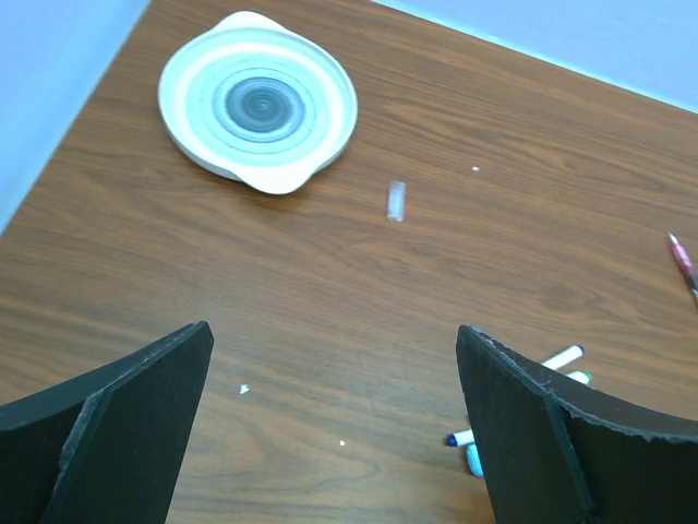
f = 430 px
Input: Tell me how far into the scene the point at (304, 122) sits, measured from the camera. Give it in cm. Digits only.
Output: 42.7
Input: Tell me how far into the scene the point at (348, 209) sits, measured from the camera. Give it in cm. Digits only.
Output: 41.1
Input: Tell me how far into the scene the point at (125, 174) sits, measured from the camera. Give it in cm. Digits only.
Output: 38.0
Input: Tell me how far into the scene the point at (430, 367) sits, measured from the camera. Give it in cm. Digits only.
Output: 36.8
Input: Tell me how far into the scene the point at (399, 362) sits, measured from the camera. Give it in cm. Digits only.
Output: 36.4
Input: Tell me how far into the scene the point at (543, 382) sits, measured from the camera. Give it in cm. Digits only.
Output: 9.3
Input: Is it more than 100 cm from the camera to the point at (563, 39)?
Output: Nope
